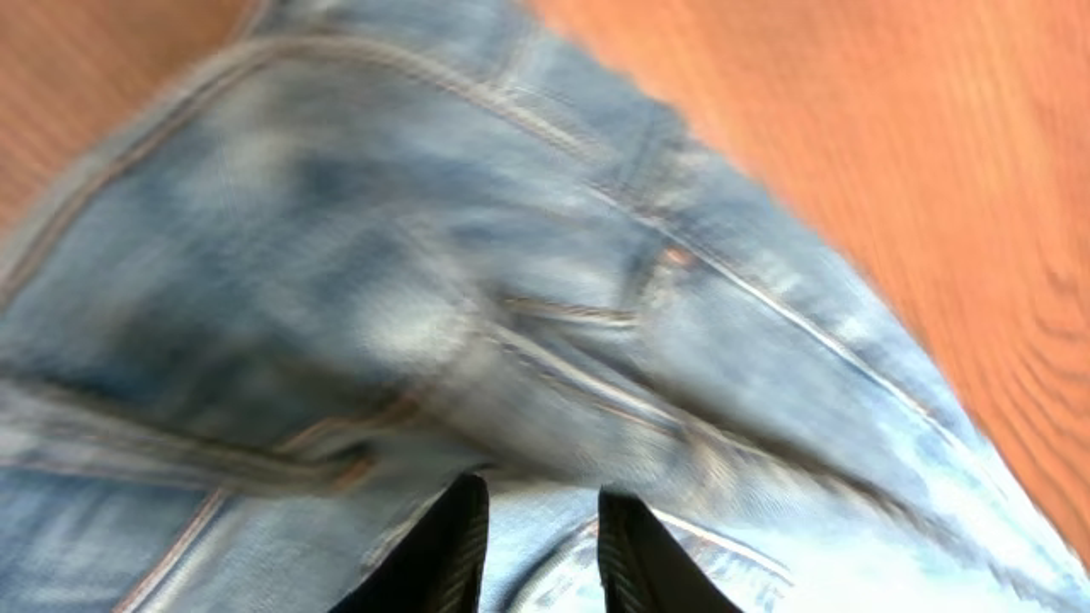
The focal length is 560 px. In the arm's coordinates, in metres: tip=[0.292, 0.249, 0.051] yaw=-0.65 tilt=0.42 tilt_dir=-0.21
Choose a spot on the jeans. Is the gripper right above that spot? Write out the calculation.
Jeans: at (406, 269)
Going straight down, the gripper lands at: (462, 378)
Gap right in the picture: about -0.013 m
Gap up in the picture: about 0.029 m
Picture right, in the arm's axes = (cos(yaw), sin(yaw)) = (cos(-0.65), sin(-0.65)) = (0.796, -0.605)
Picture up, in the arm's axes = (-sin(yaw), cos(yaw)) = (0.605, 0.796)
Move = gap right * picture right + gap up * picture up = -0.013 * (0.796, -0.605) + 0.029 * (0.605, 0.796) = (0.007, 0.031) m
Target = tip + move = (0.292, 0.249) + (0.007, 0.031) = (0.299, 0.280) m
Distance to move = sqrt(0.007^2 + 0.031^2) = 0.032 m
Lined up (within 0.02 m)? 0.032 >= 0.02, so no
